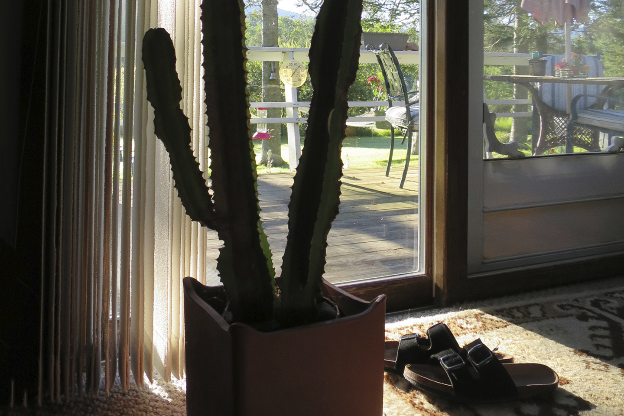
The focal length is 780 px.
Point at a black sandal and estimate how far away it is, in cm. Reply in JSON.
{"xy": [479, 377], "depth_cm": 136.5}
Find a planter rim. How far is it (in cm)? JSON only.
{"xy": [242, 325], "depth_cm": 106.5}
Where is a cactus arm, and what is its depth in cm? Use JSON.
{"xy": [173, 124], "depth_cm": 115.1}
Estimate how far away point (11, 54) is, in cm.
129.0
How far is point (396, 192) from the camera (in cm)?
182.2
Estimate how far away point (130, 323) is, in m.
1.420
